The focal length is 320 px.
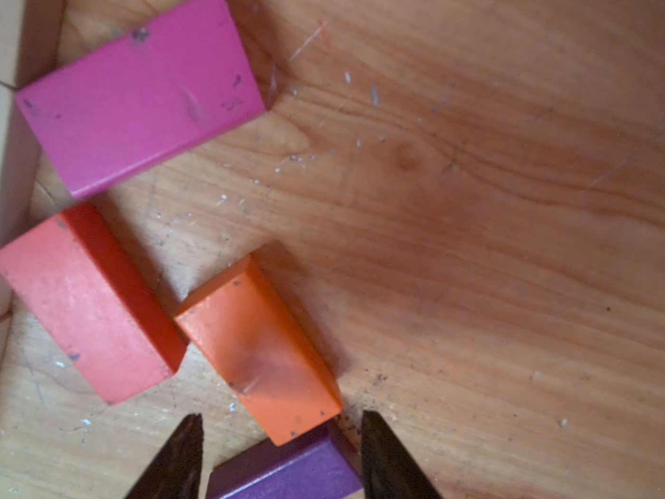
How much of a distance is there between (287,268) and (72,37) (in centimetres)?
9.2

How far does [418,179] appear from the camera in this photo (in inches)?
4.34

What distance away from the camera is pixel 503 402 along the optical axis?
0.143 metres

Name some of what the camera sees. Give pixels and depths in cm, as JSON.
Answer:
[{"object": "purple block", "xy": [281, 484], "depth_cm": 12.5}, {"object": "orange block", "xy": [256, 347], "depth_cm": 10.5}]

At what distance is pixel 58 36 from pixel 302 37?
71 mm

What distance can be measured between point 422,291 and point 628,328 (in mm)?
81

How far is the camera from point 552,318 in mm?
134

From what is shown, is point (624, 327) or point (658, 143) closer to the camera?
point (658, 143)

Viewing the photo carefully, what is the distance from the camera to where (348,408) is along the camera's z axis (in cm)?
13.5

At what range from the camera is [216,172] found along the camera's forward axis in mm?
100

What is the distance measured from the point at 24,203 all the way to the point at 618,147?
192 mm

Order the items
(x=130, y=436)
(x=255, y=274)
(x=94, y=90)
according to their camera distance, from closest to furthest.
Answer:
(x=94, y=90) < (x=255, y=274) < (x=130, y=436)

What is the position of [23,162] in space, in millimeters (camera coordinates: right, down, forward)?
(-94, -25, 84)

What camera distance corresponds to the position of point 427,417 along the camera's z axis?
141 millimetres

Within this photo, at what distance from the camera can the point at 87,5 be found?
0.265 ft

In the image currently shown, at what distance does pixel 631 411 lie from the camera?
0.501 ft

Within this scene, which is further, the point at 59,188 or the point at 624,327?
the point at 624,327

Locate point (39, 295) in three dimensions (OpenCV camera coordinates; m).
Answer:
(-0.093, 0.014, 0.088)
